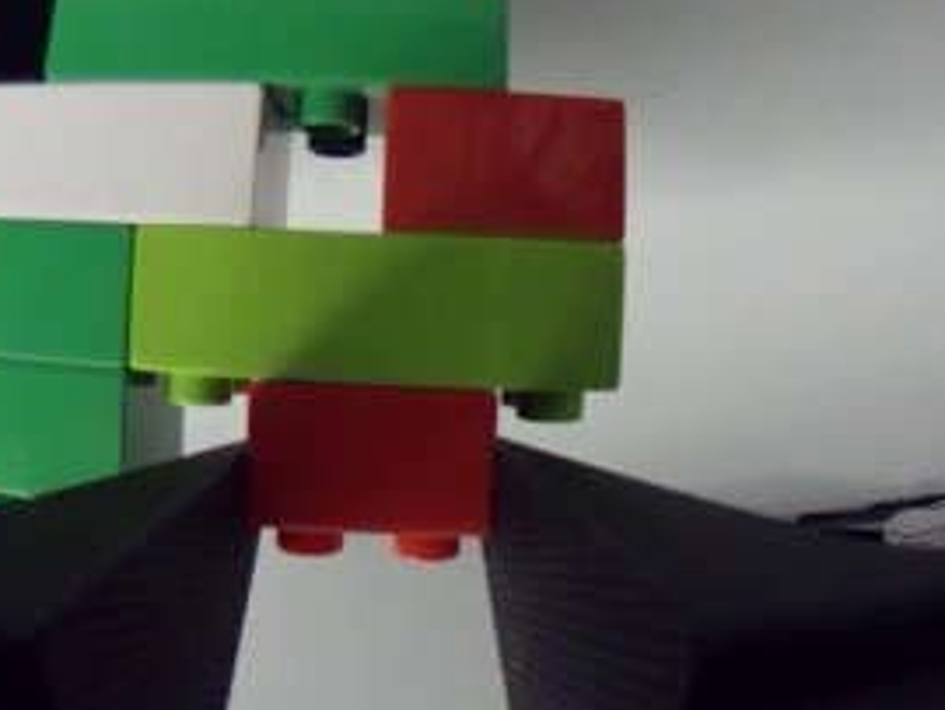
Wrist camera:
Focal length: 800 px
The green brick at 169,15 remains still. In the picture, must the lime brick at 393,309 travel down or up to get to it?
Up.
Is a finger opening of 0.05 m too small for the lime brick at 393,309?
No.
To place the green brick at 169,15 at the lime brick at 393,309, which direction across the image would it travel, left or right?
Right.
